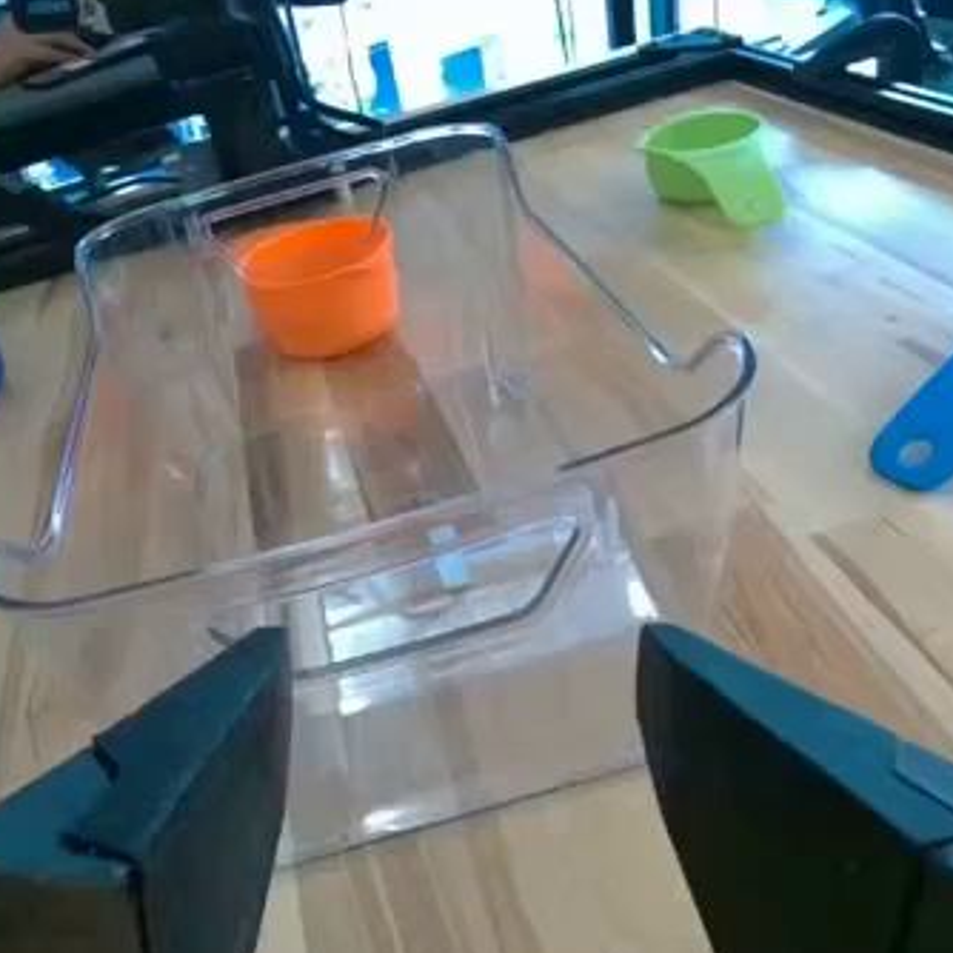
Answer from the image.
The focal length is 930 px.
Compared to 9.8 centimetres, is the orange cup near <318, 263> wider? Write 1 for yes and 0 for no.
0
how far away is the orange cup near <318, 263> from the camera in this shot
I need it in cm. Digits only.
48.4
